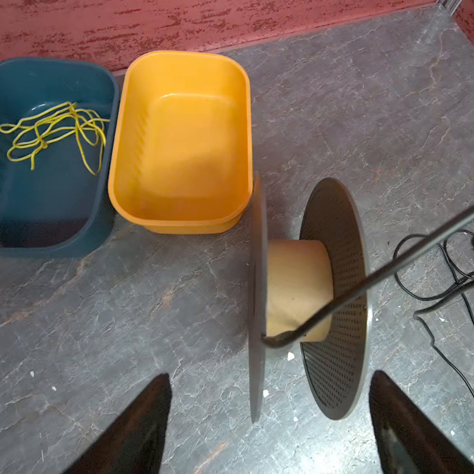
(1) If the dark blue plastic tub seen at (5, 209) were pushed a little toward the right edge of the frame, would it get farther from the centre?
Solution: No
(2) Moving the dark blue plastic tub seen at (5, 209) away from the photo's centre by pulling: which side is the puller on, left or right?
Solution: Left
